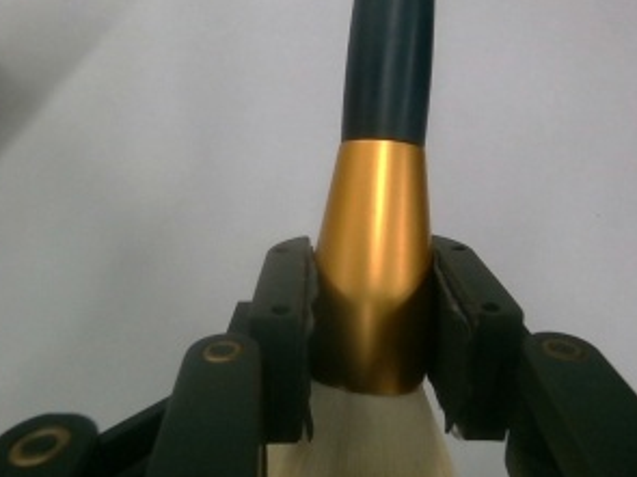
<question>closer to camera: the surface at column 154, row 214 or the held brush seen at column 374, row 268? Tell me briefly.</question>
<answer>The held brush seen at column 374, row 268, I think.</answer>
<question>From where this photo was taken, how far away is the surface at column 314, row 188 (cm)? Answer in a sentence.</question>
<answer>The depth is 17.7 cm.</answer>
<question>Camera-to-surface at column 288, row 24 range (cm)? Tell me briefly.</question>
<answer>Close to 20.2 cm.</answer>
